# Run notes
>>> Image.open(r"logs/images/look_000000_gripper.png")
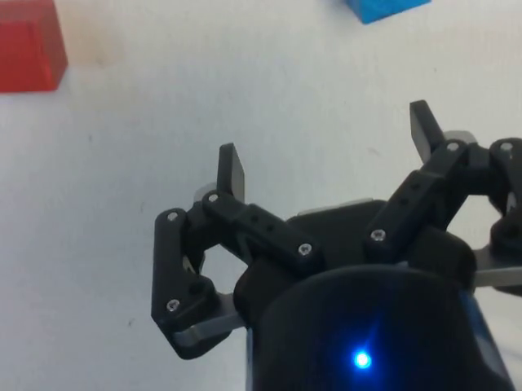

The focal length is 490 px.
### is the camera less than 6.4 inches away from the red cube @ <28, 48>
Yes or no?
no

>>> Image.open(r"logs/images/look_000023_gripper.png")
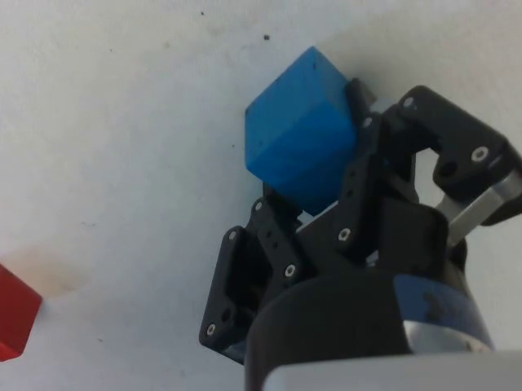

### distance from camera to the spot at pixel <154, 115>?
approx. 11 inches

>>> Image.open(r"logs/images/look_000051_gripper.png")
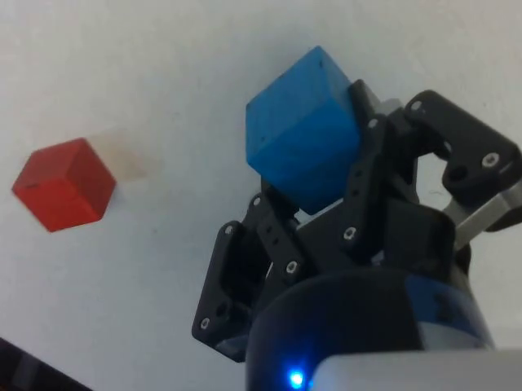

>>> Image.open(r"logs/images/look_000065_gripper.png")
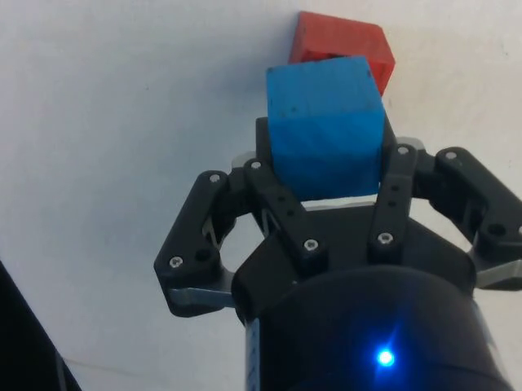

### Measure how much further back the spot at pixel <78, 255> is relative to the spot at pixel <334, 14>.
approx. 6 inches

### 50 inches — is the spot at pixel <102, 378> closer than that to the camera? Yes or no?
yes

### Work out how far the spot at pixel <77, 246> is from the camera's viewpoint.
approx. 17 inches

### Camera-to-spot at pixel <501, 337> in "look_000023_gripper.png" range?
approx. 17 inches

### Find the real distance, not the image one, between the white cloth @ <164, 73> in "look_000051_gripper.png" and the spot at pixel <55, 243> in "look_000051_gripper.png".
approx. 9 inches

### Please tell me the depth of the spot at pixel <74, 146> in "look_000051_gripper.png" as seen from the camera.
approx. 16 inches

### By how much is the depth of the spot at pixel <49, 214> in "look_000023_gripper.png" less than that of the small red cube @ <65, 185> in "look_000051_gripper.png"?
2 inches

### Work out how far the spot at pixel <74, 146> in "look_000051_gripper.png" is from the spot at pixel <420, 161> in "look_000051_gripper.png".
approx. 11 inches

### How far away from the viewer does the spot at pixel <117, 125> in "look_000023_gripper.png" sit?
approx. 11 inches

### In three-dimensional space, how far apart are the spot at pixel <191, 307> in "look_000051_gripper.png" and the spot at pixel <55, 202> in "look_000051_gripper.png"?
approx. 9 inches

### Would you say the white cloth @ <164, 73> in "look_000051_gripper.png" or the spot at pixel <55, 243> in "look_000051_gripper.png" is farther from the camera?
the spot at pixel <55, 243> in "look_000051_gripper.png"

